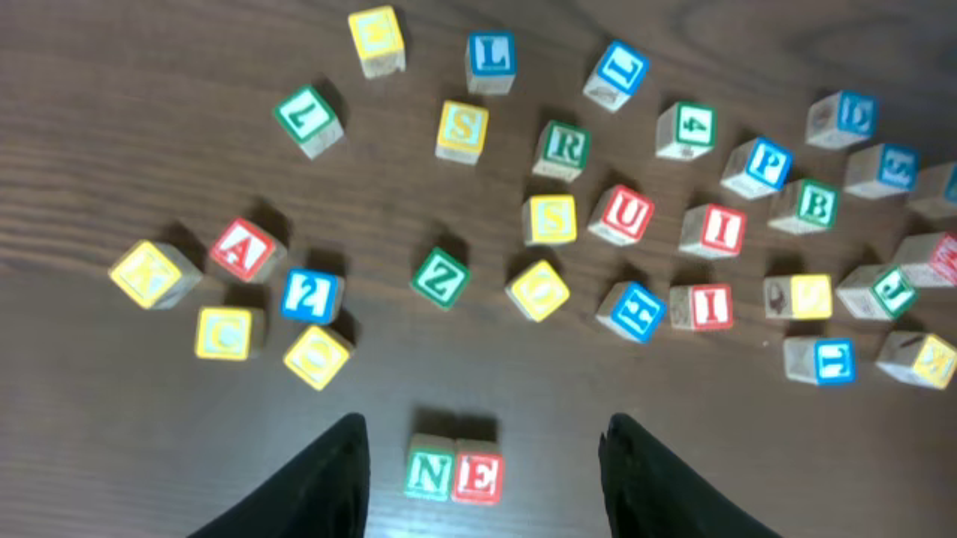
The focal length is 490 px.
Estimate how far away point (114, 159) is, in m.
0.32
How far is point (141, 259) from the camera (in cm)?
28.9
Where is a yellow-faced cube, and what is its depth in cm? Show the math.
Pixel: (317, 356)
Endpoints: (300, 376), (335, 333)
Apparent size = √((335 − 300)² + (376 − 333)²) = 55 px
True size ≈ 3.3 cm
Depth = focal length × true size ÷ apparent size = 490 × 3.3 ÷ 55 = 29.4 cm
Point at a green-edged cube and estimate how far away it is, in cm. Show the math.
Pixel: (440, 281)
Endpoints: (428, 298), (456, 258)
Apparent size = √((456 − 428)² + (298 − 258)²) = 49 px
True size ≈ 3.1 cm
Depth = focal length × true size ÷ apparent size = 490 × 3.1 ÷ 49 = 31.0 cm
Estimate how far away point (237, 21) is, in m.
0.33
